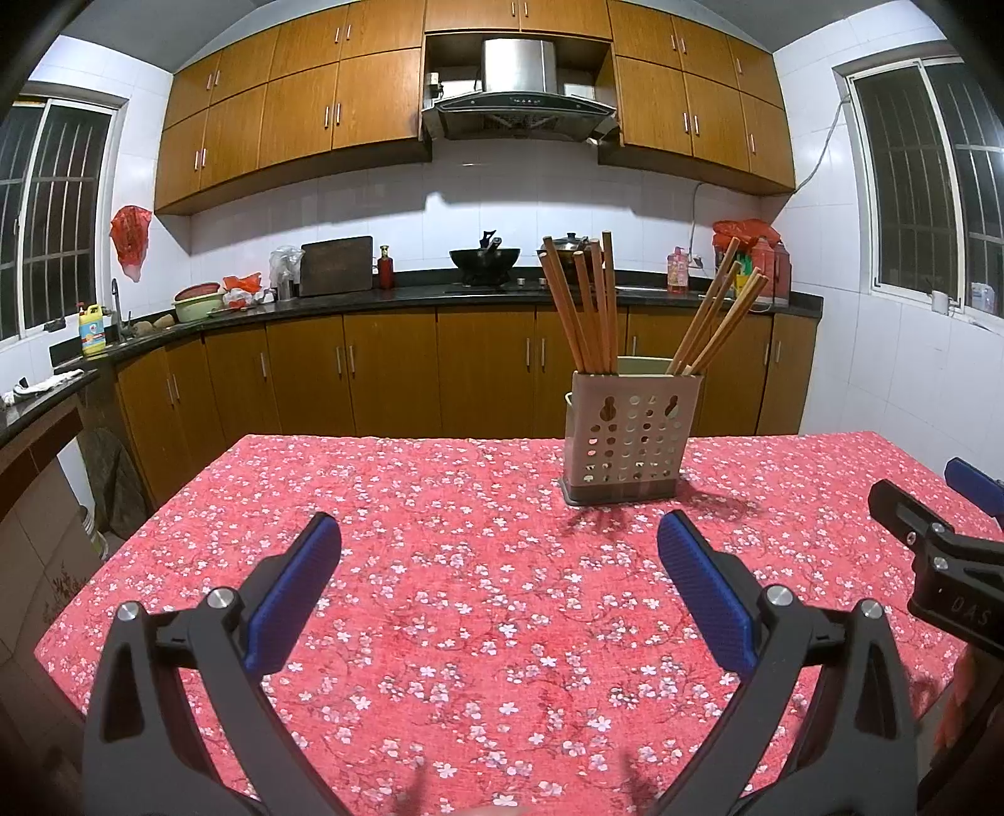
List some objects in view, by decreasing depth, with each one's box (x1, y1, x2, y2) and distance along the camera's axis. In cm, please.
- pink bottle: [667, 247, 689, 295]; 184.4 cm
- red glass bottle: [376, 245, 395, 290]; 181.9 cm
- dark cutting board: [299, 236, 374, 296]; 181.3 cm
- red plastic bag: [223, 272, 262, 294]; 177.4 cm
- clear plastic bag: [269, 245, 304, 289]; 173.1 cm
- red plastic bag: [713, 218, 781, 253]; 167.9 cm
- black wok: [450, 232, 520, 286]; 156.0 cm
- stainless steel range hood: [423, 38, 616, 142]; 123.7 cm
- wooden chopstick: [573, 250, 606, 373]; 32.8 cm
- wooden chopstick: [666, 237, 739, 374]; 32.6 cm
- wooden chopstick: [684, 269, 767, 375]; 28.3 cm
- wooden chopstick: [538, 236, 586, 373]; 28.1 cm

